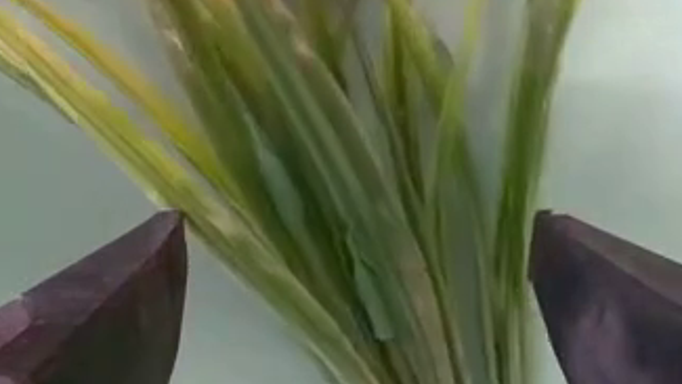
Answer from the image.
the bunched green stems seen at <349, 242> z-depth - 4.9 in
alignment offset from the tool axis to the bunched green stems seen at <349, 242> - left 0.1 in, down 0.3 in
